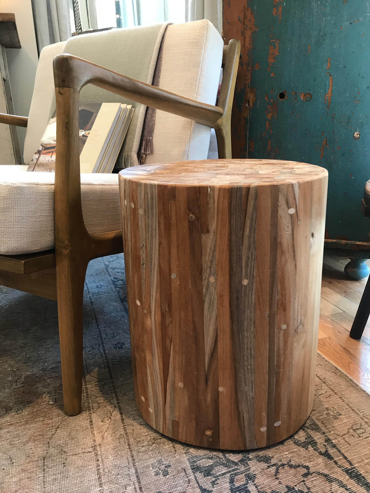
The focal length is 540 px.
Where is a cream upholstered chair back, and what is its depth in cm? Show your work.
Location: (174, 77)
Edges: (34, 90), (217, 80)
Span in the image = sqrt((217 - 34)^2 + (90 - 80)^2) = 183 px
Real span: about 47.8 cm
Depth = focal length * real span / span in the image = 540 * 47.8 / 183 = 141.0 cm
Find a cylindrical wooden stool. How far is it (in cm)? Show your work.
Location: (224, 297)
Edges: (222, 161), (226, 447)
Span in the image = sqrt((226 - 222)^2 + (447 - 161)^2) = 286 px
Real span: about 49.7 cm
Depth = focal length * real span / span in the image = 540 * 49.7 / 286 = 93.8 cm
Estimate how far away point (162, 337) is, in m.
0.96
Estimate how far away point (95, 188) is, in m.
1.08
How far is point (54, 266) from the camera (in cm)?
101.8
